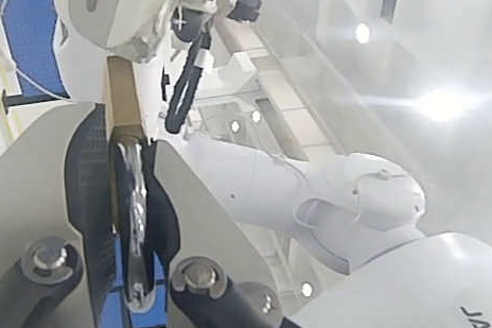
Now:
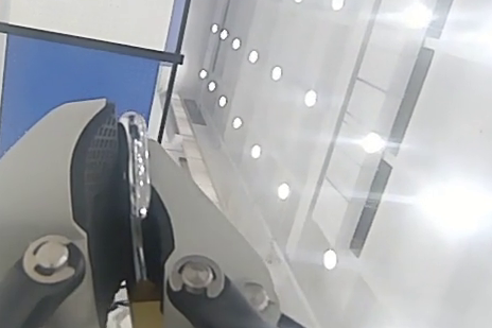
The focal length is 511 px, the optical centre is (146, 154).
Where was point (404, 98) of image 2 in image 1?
out of view
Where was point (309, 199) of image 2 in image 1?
out of view
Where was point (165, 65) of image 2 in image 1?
out of view
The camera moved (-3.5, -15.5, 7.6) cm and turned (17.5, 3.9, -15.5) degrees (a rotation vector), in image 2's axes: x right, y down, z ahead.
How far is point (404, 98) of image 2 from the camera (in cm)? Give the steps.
In image 1: out of view, so can't triangulate
Depth ≈ 492.2 cm
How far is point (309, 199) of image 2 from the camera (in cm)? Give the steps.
In image 1: out of view, so can't triangulate
Depth ≈ 589.3 cm
